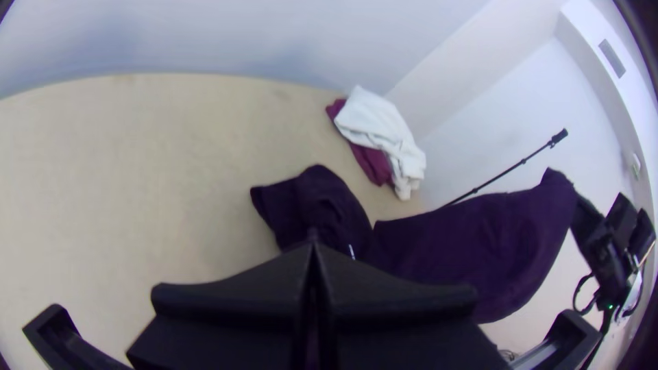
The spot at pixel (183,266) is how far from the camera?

21.9 centimeters

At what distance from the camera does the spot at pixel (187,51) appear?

40.0 centimeters

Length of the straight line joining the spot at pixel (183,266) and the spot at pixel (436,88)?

126.7 centimeters

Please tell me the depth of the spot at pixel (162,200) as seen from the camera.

23.6 centimeters

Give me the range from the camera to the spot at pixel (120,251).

18.2 centimeters

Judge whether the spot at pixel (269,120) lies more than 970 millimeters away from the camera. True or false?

false

